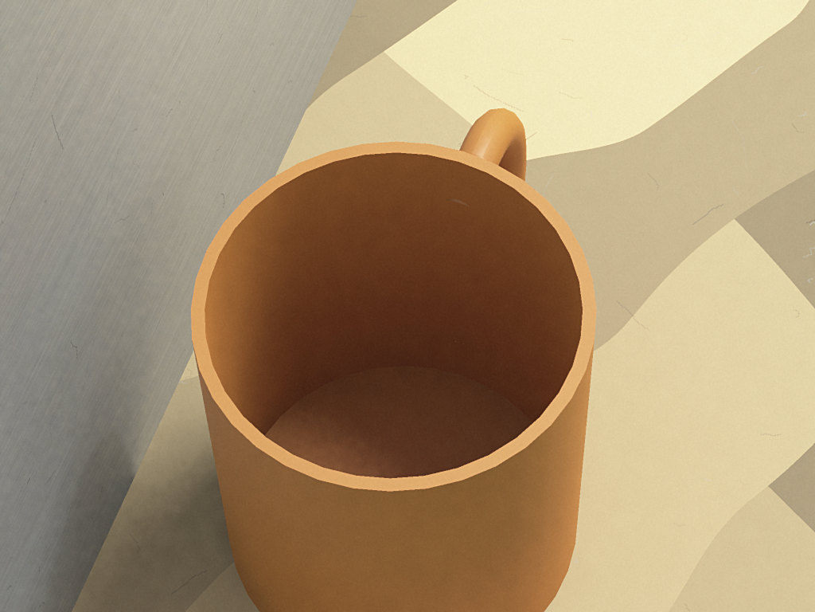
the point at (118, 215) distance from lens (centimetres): 55.8
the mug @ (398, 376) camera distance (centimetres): 64.1
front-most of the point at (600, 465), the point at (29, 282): point at (29, 282)
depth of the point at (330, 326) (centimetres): 61.7
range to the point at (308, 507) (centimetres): 53.0
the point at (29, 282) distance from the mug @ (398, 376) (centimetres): 15.0
